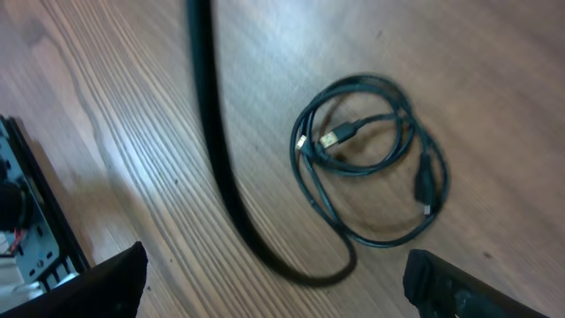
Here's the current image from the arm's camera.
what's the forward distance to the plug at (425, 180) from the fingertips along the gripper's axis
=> approximately 15.0 cm
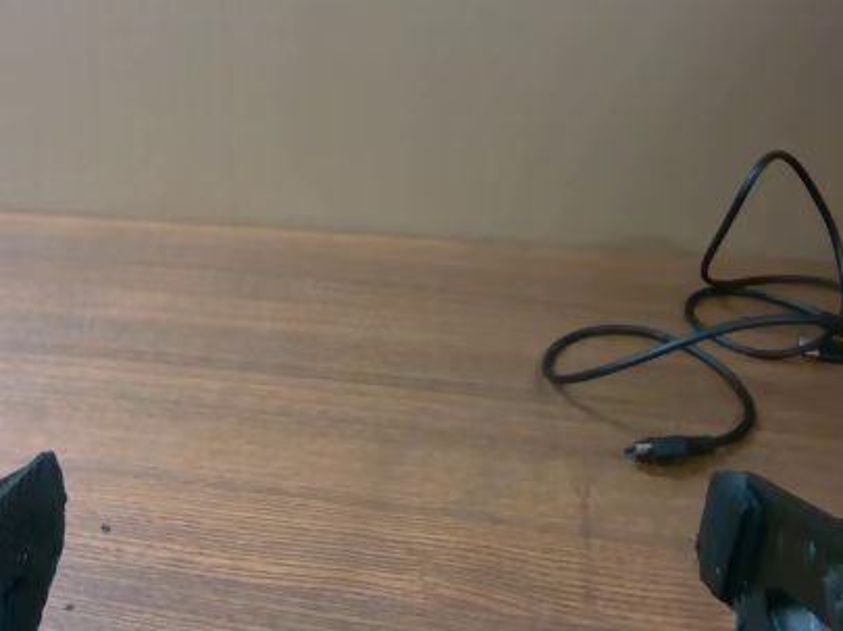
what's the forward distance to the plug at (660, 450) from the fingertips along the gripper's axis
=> approximately 21.9 cm
